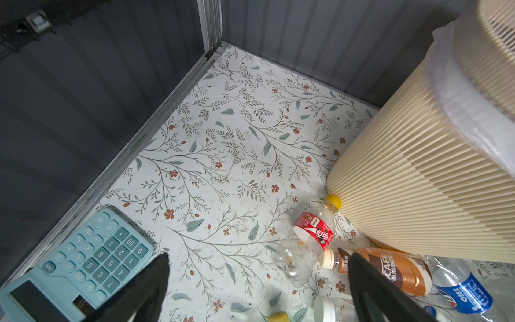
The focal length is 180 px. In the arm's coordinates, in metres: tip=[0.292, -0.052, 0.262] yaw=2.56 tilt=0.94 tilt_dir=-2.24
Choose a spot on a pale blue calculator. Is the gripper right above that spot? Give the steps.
Pale blue calculator: pixel (83, 265)
Spot straight below the gripper: (239, 262)
Gap right in the picture ≈ -0.232 m
Gap up in the picture ≈ 0.000 m
Picture right, in the arm's axes = (cos(yaw), sin(yaw)) = (cos(2.56), sin(2.56)) = (-0.836, 0.549)
Picture up, in the arm's axes = (-sin(yaw), cos(yaw)) = (-0.549, -0.836)
Move = gap right × picture right + gap up × picture up = -0.232 × (-0.836, 0.549) + 0.000 × (-0.549, -0.836) = (0.194, -0.127) m
New position = tip + move = (0.292, -0.052) + (0.194, -0.127) = (0.486, -0.179) m
Length of the move = √(0.194² + (-0.127)²) = 0.232 m
Lined up (within 0.02 m)? 0.232 ≥ 0.02, so no
